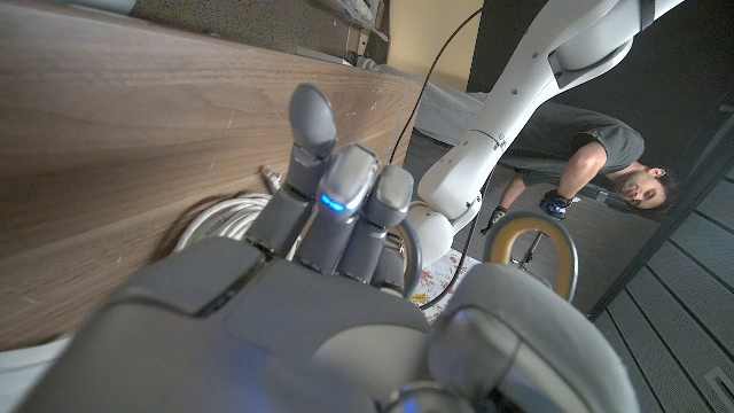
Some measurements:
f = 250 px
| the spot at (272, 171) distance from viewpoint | 28 centimetres |
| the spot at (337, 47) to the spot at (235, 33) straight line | 85 centimetres |
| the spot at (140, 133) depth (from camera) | 16 centimetres |
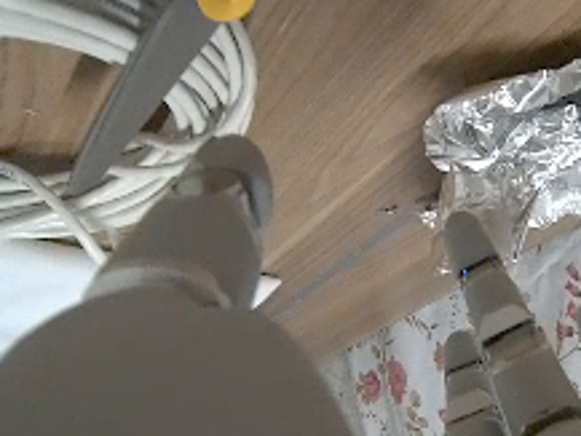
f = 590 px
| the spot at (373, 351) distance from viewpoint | 97 centimetres |
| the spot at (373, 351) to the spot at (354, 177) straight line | 62 centimetres |
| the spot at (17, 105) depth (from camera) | 28 centimetres |
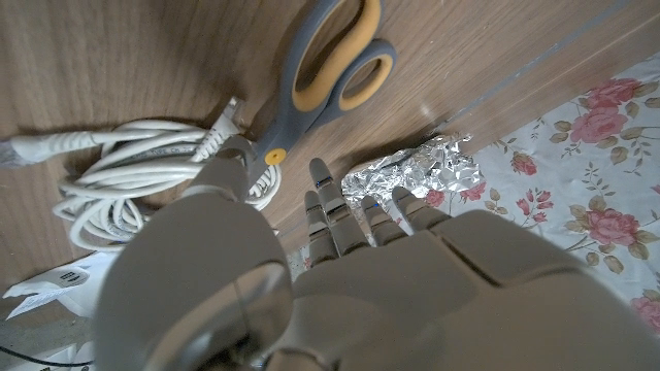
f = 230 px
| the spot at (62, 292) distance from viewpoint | 31 centimetres |
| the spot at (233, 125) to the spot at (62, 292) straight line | 37 centimetres |
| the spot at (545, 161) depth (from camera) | 44 centimetres |
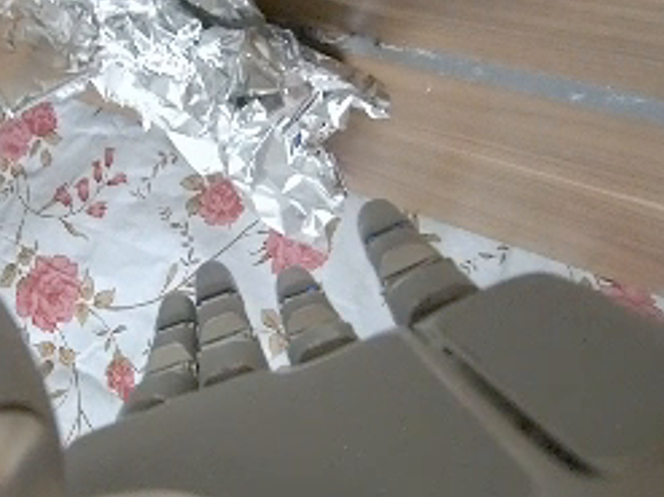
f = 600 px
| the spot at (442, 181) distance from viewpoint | 45 centimetres |
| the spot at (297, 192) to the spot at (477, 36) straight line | 12 centimetres |
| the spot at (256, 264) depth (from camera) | 58 centimetres |
